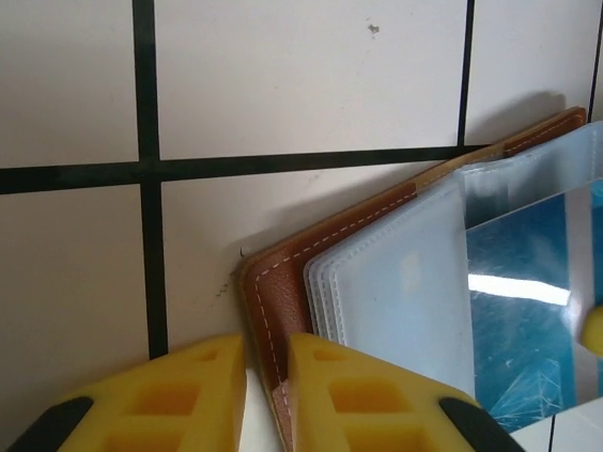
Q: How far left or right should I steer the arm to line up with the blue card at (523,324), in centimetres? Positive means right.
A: 8.2
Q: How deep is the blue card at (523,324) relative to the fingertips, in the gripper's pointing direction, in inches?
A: 1.3
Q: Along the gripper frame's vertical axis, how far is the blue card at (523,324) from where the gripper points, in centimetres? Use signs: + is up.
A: -2.2
